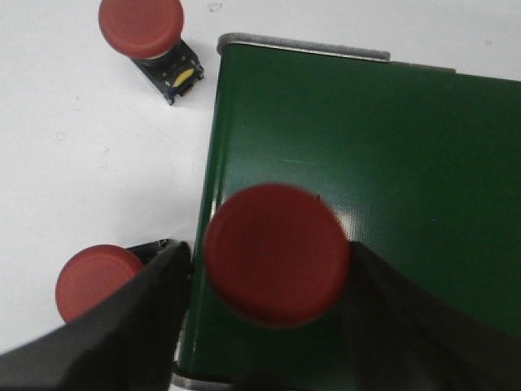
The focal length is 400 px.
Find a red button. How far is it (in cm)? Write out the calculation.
Position in the image: (278, 252)
Edges: (229, 200), (325, 309)
Apparent size = √((325 − 229)² + (309 − 200)²) = 145 px
Actual size ≈ 4.1 cm
Depth = focal length × actual size / apparent size = 400 × 4.1 / 145 = 11.3 cm
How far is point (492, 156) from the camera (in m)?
0.19
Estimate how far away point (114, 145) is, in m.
0.25
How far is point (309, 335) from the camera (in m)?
0.17
